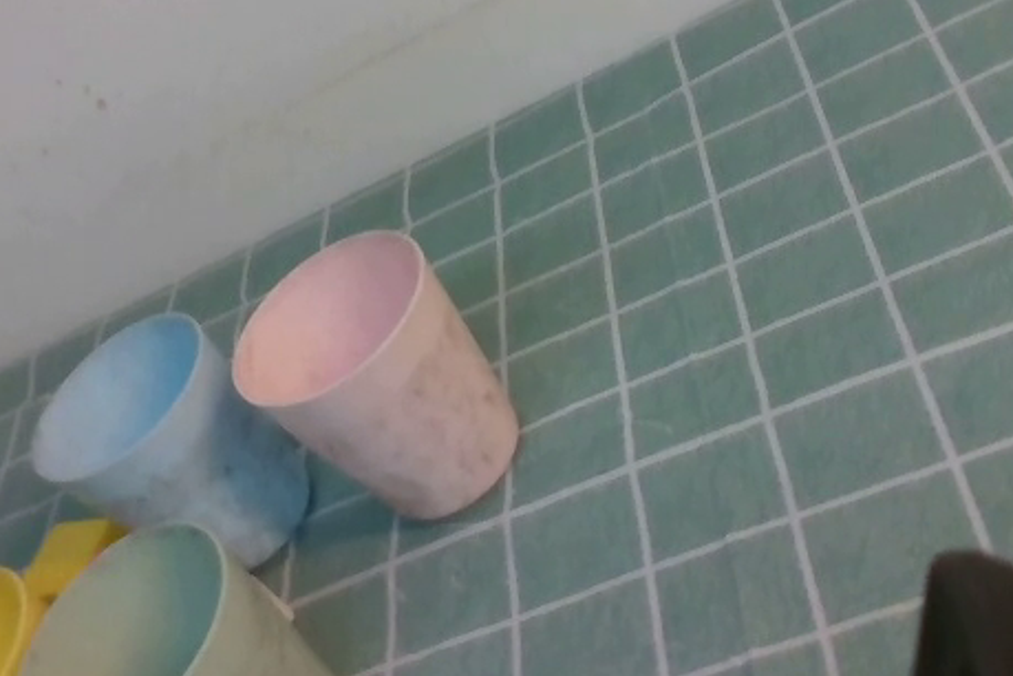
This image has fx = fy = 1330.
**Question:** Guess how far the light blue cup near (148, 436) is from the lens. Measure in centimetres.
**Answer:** 44.4

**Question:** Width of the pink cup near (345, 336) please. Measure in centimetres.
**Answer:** 6.4

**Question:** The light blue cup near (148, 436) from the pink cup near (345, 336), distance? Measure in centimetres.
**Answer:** 7.6

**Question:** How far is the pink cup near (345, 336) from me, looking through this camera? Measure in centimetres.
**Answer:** 47.3

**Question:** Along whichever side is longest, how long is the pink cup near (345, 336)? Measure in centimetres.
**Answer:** 10.3

